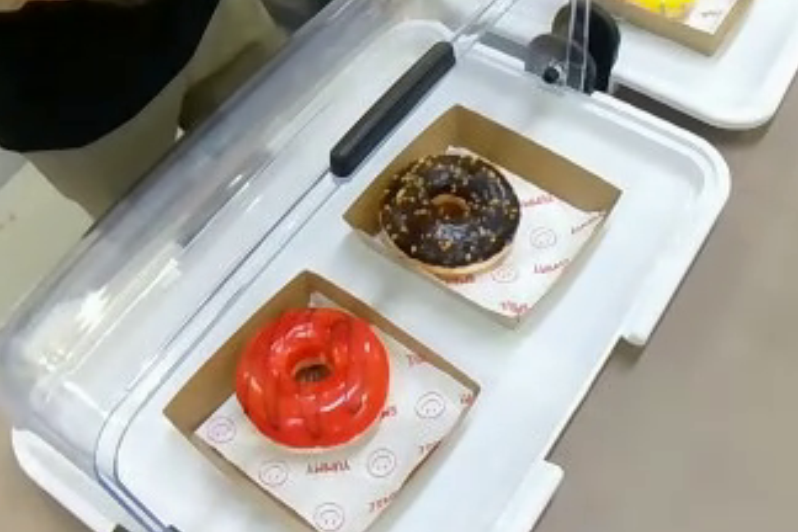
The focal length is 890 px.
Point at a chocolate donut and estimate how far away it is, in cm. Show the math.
Pixel: (451, 208)
Opposite edges: (390, 182), (512, 243)
Size in pixels = sqrt((512 - 390)**2 + (243 - 182)**2) = 136 px
Actual size ~ 9.2 cm
Depth = focal length * actual size / size in pixels = 890 * 9.2 / 136 = 60.2 cm
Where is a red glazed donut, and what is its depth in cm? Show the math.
Pixel: (314, 368)
Opposite edges: (237, 378), (387, 378)
Size in pixels = 387 - 237 = 150 px
Actual size ~ 8.9 cm
Depth = focal length * actual size / size in pixels = 890 * 8.9 / 150 = 52.8 cm
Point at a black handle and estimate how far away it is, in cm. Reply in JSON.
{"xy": [429, 70], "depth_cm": 42.0}
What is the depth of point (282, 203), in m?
0.388
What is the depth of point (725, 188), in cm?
61.3
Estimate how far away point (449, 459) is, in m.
0.518
